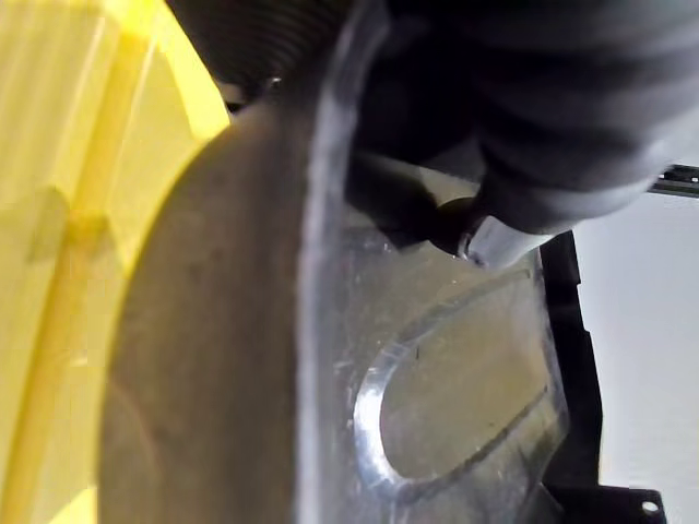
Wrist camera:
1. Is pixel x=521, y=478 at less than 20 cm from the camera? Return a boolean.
True
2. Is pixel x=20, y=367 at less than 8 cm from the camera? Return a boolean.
False
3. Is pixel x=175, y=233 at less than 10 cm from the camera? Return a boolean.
True
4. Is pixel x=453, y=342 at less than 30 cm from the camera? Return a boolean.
True
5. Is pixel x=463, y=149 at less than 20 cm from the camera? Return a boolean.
True
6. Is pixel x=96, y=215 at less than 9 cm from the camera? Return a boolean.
False
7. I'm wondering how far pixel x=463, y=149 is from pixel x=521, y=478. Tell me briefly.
approx 15.1 cm
